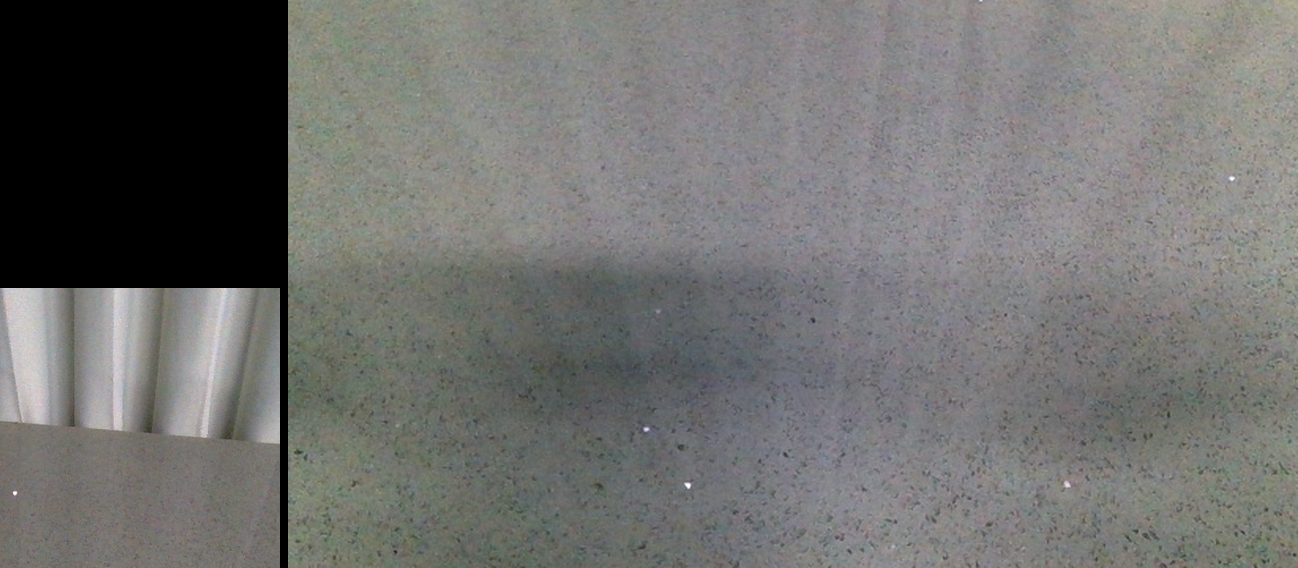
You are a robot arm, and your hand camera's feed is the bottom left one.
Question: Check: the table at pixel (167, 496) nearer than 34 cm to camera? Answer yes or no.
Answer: no

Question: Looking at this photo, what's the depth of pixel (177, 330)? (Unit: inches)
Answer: 25.5 in

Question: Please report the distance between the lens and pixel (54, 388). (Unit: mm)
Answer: 709 mm

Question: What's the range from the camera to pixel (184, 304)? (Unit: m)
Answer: 0.629 m

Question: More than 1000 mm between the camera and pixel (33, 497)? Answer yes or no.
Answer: no

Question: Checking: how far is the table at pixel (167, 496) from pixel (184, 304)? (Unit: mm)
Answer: 263 mm

